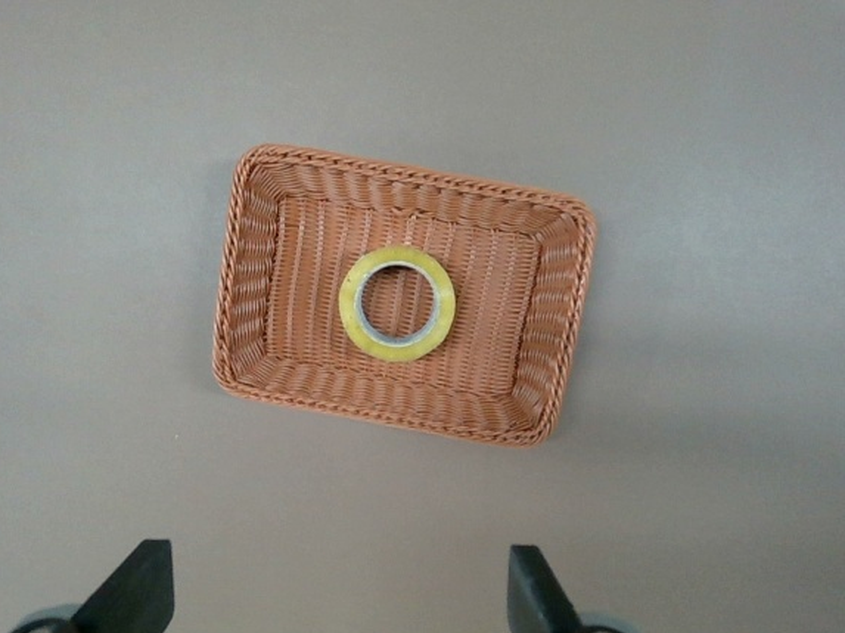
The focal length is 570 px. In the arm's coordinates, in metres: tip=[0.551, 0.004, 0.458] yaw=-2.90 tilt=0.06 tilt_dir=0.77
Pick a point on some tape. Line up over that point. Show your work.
Tape: at (388, 347)
Where the gripper would land: (389, 369)
Offset right in the image ≈ 0.002 m
Offset up in the image ≈ 0.027 m
Image right, in the arm's axes = (cos(yaw), sin(yaw)) = (cos(-2.90), sin(-2.90)) = (-0.971, -0.239)
Image up, in the arm's axes = (-sin(yaw), cos(yaw)) = (0.239, -0.971)
Move = offset right * image right + offset up * image up = 0.002 * (-0.971, -0.239) + 0.027 * (0.239, -0.971) = (0.005, -0.027) m
Goal = tip + move = (0.551, 0.004) + (0.005, -0.027) = (0.556, -0.023) m
Length of the move = sqrt(0.005^2 + (-0.027)^2) = 0.027 m
Already lined up (within 0.02 m)? 0.027 >= 0.02, so no
